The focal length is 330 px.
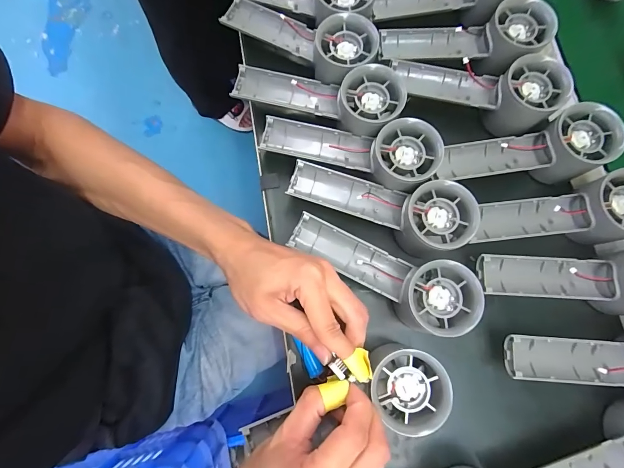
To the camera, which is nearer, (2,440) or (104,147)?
(2,440)

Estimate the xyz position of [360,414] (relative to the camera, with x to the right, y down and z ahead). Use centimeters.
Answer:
(3.1, 11.4, 21.0)

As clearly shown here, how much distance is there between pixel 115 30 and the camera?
1.115 metres

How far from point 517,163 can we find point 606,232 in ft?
0.304

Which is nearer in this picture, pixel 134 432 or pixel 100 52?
pixel 134 432

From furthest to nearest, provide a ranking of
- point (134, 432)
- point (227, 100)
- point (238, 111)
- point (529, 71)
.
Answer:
1. point (238, 111)
2. point (227, 100)
3. point (134, 432)
4. point (529, 71)

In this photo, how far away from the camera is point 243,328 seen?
441 mm

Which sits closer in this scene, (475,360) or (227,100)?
(475,360)

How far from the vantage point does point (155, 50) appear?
1.123 metres

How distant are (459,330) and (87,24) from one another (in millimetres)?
1468

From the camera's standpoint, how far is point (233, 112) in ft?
3.418

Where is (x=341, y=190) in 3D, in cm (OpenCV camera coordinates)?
(2.7, -3.9, 30.2)

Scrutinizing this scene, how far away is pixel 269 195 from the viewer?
328 millimetres

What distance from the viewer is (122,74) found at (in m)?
1.160

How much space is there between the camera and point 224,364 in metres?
0.432

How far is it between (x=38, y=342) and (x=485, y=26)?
48.8cm

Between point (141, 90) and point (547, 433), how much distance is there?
137.7cm

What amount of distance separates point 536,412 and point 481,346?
0.219ft

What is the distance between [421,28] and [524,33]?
0.095m

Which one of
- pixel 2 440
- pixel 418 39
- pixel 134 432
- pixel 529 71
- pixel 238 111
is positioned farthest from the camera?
pixel 238 111

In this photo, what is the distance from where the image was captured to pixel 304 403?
0.228 meters

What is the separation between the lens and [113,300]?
35.1 cm

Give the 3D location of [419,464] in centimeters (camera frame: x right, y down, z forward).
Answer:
(9.4, 20.2, 28.9)
